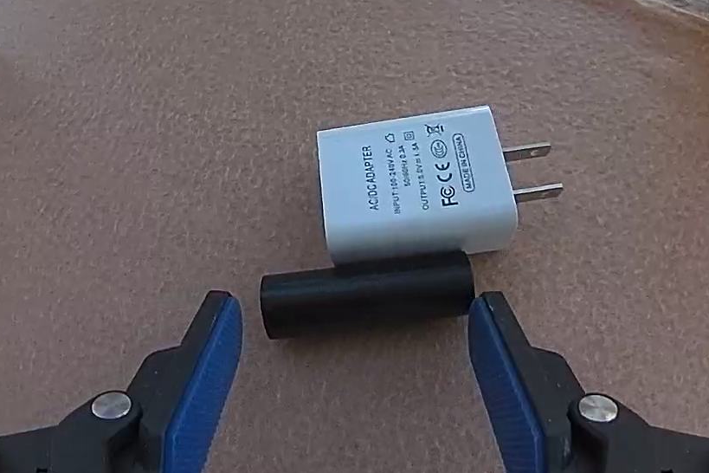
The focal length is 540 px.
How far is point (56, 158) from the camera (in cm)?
17.0
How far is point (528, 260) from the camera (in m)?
0.138
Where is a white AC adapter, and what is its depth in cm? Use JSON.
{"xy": [416, 190], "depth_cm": 12.7}
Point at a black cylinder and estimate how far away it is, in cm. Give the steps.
Position in the image: (366, 307)
Edges: (261, 309), (474, 281)
Size in the image = √((474 - 261)² + (309 - 281)²) = 215 px
Real size ≈ 5.2 cm
Distance from the camera = focal length × real size / size in the image = 540 × 5.2 / 215 = 13.1 cm
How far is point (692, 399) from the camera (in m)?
0.113
